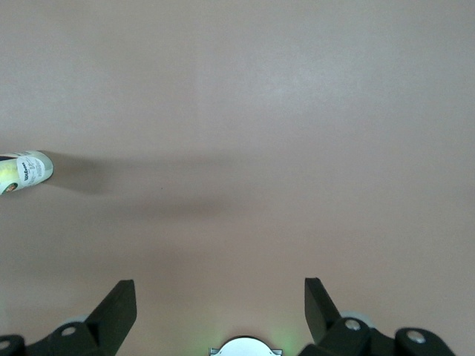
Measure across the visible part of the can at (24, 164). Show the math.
Physical size ≈ 7.0 cm
Edges: (23, 152), (27, 186)
Apparent size = sqrt((27 - 23)^2 + (186 - 152)^2) = 34 px
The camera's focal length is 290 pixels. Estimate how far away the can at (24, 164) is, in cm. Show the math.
Distance from the camera = focal length * physical size / apparent size = 290 * 7.0 / 34 = 59.7 cm
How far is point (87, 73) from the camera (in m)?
0.592
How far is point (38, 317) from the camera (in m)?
0.729
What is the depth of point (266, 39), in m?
0.565
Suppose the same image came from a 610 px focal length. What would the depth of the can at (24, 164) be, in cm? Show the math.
Distance from the camera = focal length * physical size / apparent size = 610 * 7.0 / 34 = 125.6 cm
